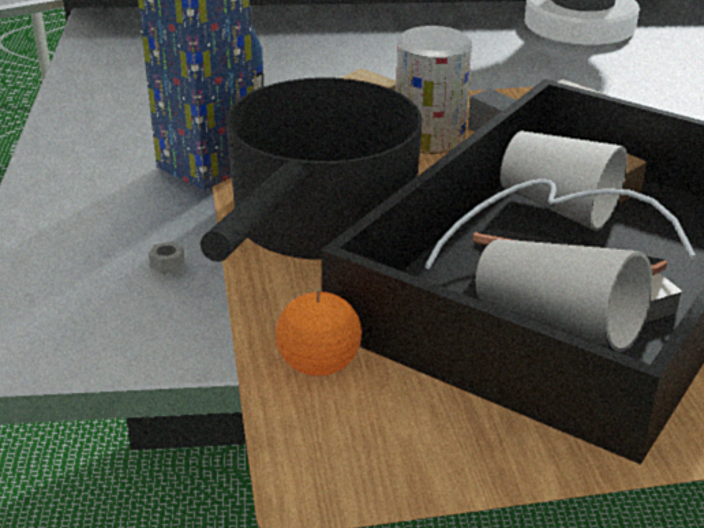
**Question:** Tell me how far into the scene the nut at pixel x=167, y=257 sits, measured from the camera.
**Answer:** 0.881 m

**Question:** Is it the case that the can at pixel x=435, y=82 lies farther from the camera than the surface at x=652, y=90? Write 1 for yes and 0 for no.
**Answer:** 0

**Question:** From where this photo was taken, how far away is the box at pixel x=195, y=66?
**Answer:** 0.931 m

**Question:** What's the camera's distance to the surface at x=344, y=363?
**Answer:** 0.756 m

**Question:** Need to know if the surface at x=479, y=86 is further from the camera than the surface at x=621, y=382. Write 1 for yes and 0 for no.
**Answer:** 1

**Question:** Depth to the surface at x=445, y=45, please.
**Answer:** 1.017 m

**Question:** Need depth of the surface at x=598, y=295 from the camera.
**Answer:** 0.726 m

